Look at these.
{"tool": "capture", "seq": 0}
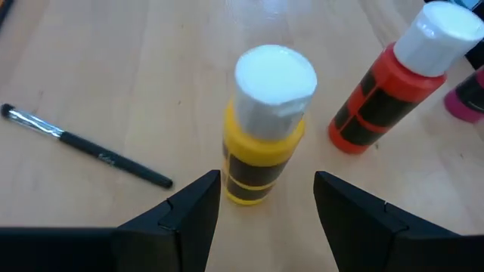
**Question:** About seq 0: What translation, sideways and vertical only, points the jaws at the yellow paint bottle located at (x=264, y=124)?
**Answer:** Move 0.3 centimeters left and 3.2 centimeters up to align with the yellow paint bottle located at (x=264, y=124).

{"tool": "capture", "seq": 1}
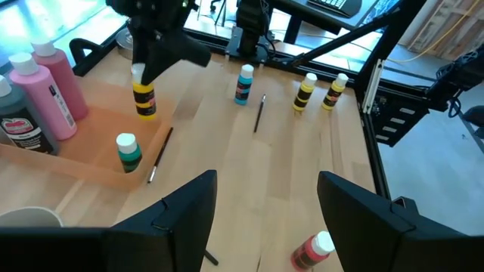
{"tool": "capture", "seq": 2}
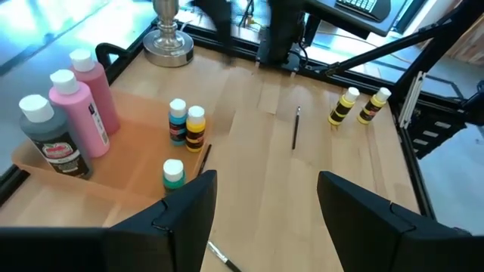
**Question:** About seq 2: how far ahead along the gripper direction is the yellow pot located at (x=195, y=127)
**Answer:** Close to 30.7 centimeters.

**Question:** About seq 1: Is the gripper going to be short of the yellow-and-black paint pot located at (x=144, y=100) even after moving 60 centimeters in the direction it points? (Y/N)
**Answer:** N

